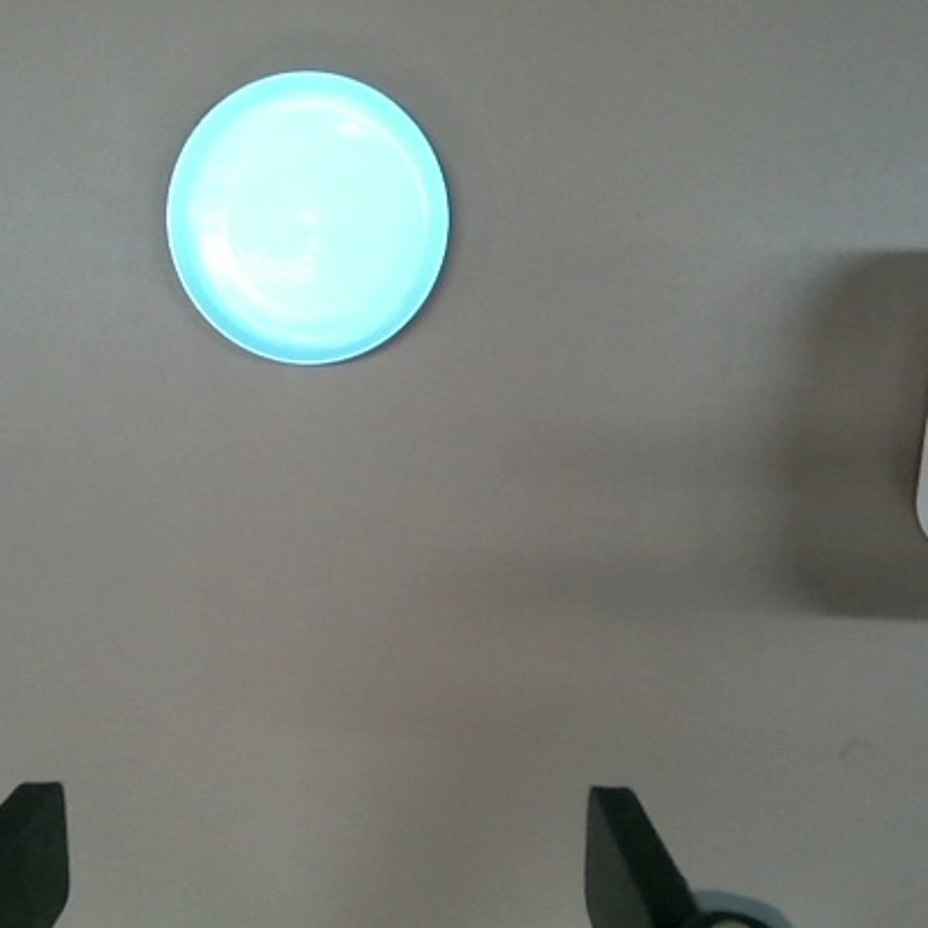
the blue plate span across - 7.3 inches
